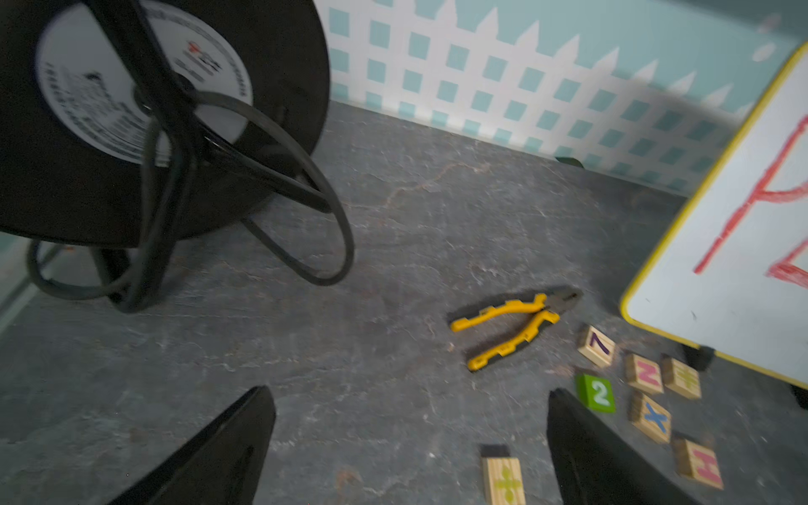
Along the approach direction, how far is the division-sign block at (644,377) past the fingertips, in cm? Just the number.
=> 15.0
Where does the whiteboard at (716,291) sit laterally compared with the fingertips, in cm? Just the number. Count left as positive.
=> -33.2
From the tips of the fingers, how far forward along the approach axis is the whiteboard, in cm? Just the number.
=> 18.5
Which way is the division-sign block at (644,377) from the fingertips, left or right, and how far, in cm? Just the number. Count left as positive.
=> -25.8
